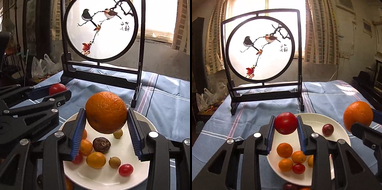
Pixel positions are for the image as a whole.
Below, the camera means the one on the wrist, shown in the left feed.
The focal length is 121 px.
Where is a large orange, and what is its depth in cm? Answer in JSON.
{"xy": [106, 112], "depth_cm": 10.8}
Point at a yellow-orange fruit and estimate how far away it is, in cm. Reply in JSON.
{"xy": [95, 159], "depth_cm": 20.7}
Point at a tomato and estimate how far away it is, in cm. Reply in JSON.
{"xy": [57, 89], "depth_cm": 18.6}
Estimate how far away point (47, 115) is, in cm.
10.4
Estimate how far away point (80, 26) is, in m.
0.438
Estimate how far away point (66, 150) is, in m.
0.066
